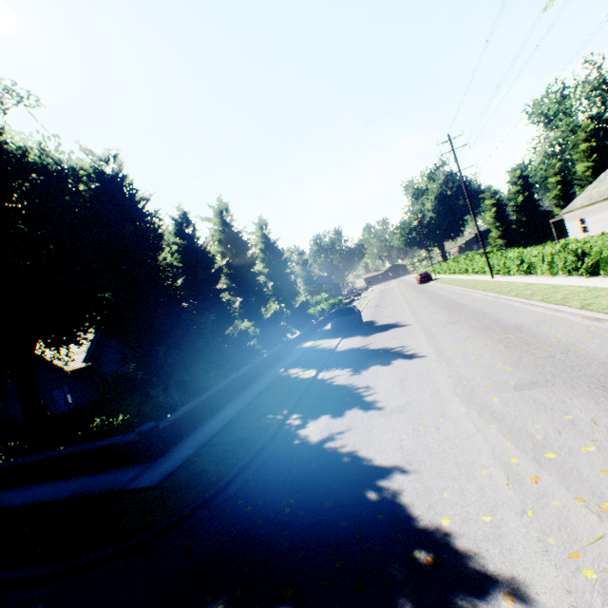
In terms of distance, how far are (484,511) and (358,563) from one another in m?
1.55

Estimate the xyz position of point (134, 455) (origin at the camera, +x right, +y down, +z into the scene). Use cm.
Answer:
(-475, 424, 852)

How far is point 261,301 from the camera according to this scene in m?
19.6

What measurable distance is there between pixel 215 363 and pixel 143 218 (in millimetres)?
6261

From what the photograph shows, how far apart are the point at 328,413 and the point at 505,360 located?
15.3ft

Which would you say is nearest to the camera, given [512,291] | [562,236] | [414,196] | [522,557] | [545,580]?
[545,580]

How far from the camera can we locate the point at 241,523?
15.1ft

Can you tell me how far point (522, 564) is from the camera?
9.24 feet

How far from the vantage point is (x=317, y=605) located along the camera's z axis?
3.03 metres

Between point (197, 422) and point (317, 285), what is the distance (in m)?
61.3

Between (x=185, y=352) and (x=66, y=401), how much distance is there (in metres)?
16.1

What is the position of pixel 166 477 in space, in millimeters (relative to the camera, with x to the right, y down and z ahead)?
(-3099, 3914, 6863)

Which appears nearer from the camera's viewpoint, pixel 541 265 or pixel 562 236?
pixel 541 265

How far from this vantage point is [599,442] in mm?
3988

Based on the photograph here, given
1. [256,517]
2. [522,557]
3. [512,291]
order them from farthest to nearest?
[512,291] → [256,517] → [522,557]

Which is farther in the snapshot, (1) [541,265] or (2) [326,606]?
(1) [541,265]

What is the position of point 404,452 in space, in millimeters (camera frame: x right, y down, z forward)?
(1691, 2508, 5129)

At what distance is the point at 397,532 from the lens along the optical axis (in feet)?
11.8

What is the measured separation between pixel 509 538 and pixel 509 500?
0.55 meters

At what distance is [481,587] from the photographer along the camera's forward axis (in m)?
2.73

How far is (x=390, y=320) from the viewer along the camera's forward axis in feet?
65.4

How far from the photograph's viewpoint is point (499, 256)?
2378 centimetres
